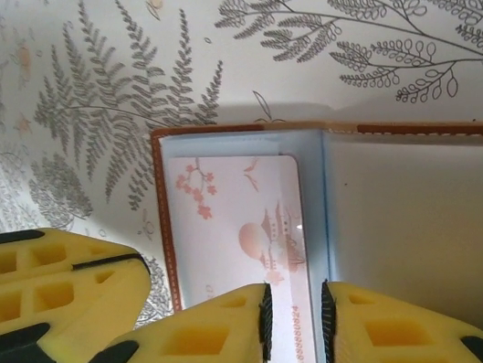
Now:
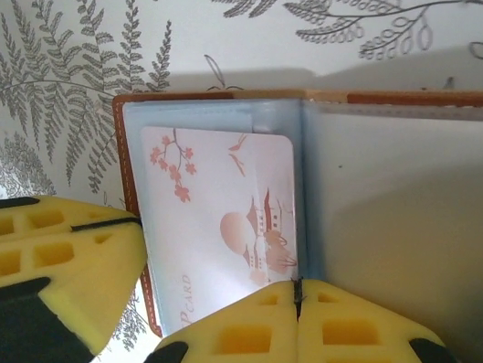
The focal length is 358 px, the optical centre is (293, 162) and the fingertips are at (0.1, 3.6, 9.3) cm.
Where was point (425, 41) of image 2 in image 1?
[453, 90]
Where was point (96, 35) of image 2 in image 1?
[147, 69]
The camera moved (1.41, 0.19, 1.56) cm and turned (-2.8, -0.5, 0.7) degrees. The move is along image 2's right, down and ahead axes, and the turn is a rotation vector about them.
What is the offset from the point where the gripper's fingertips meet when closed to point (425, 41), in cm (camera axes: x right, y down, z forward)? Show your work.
In image 1: (453, 90)
Lens distortion: small
With the camera's turn undone = (453, 90) rotated by (2.8, 0.5, -0.7) degrees = (458, 69)
Parallax in x = 458 - 425 = 33 px
Pixels from centre = 458 - 293 = 165 px
Depth = (focal length * move right - pixels from centre * move ahead) / parallax = (358 * 1.41 - 165 * 1.56) / 33 = (504.78 - 257.4) / 33 = 247.38 / 33 = 7.5 cm
Right of the camera = (x - centre x) * depth / focal length = (425 - 293) * 7.5 / 358 = 2.8 cm
Down from the camera = (y - centre y) * depth / focal length = (41 - 162) * 7.5 / 358 = -2.5 cm
Offset = (right, down, depth) - fingertips = (2.8, -2.5, 7.5) - (0.1, 3.6, 9.3) = (2.7, -6.1, -1.8) cm
If I closed now, would that point be between the fingertips? no
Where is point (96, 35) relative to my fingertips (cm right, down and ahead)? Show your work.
In image 1: (147, 69)
Lens distortion: small
With the camera's turn undone = (147, 69) rotated by (2.8, 0.5, -0.7) degrees = (147, 52)
Parallax in x = 147 - 96 = 51 px
Pixels from centre = 147 - 293 = -146 px
Depth = (focal length * move right - pixels from centre * move ahead) / parallax = (358 * 1.41 - (-146) * 1.56) / 51 = (504.78 - (-227.76)) / 51 = 732.54 / 51 = 14.4 cm
Right of the camera = (x - centre x) * depth / focal length = (96 - 293) * 14.4 / 358 = -7.9 cm
Down from the camera = (y - centre y) * depth / focal length = (35 - 162) * 14.4 / 358 = -5.1 cm
Offset = (right, down, depth) - fingertips = (-7.9, -5.1, 14.4) - (0.1, 3.6, 9.3) = (-8.0, -8.7, 5.1) cm
If I closed now, would that point be between the fingertips? no
